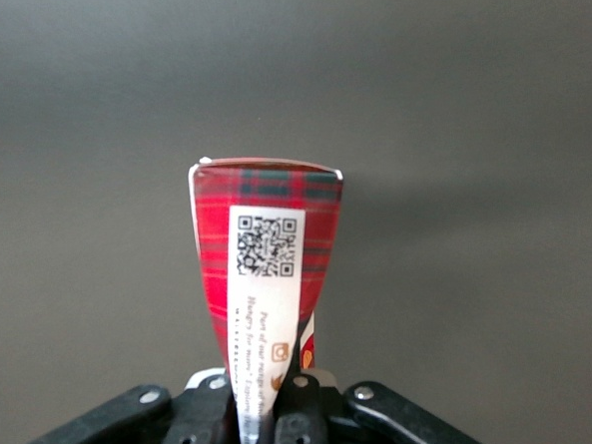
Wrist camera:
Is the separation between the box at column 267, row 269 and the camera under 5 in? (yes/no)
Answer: yes
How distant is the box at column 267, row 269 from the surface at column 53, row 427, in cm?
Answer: 32.3 cm
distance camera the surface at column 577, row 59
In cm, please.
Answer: 26.5 cm
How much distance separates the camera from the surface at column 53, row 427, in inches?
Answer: 12.2 in
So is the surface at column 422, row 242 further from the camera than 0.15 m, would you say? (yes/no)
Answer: yes
